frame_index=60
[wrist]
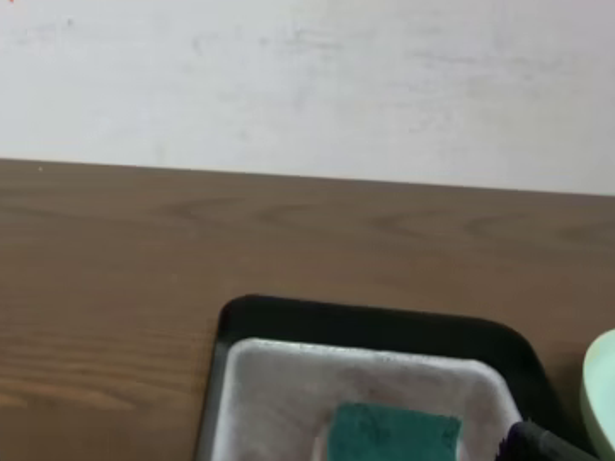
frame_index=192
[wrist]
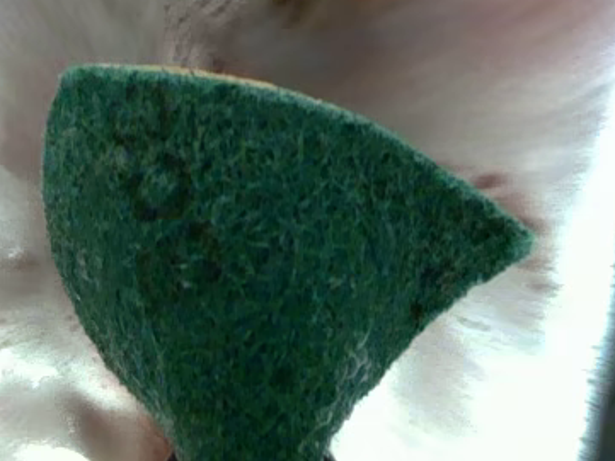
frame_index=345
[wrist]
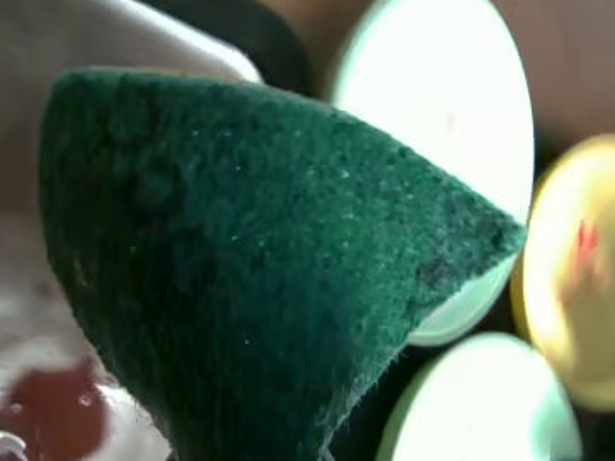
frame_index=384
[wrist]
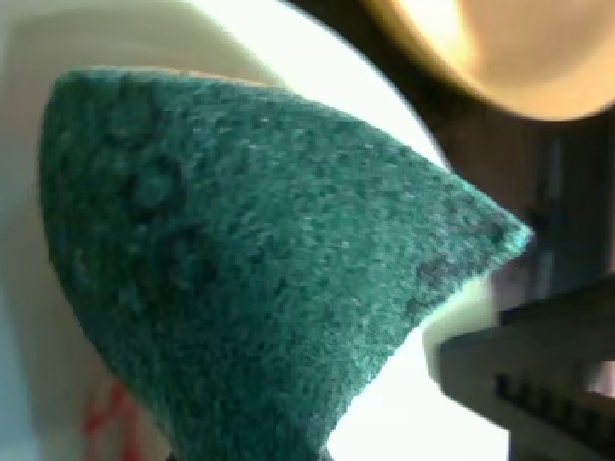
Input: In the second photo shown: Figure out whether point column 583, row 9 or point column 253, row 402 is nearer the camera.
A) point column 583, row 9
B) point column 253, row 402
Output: B)
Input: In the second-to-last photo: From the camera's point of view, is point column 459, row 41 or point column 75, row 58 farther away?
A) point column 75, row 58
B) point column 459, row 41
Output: B)
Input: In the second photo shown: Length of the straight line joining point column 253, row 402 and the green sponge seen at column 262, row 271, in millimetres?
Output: 16 millimeters.
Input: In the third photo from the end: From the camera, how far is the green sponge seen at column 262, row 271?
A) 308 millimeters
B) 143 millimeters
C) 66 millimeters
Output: C)
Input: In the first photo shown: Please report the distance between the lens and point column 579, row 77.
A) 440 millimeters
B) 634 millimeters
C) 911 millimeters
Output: B)
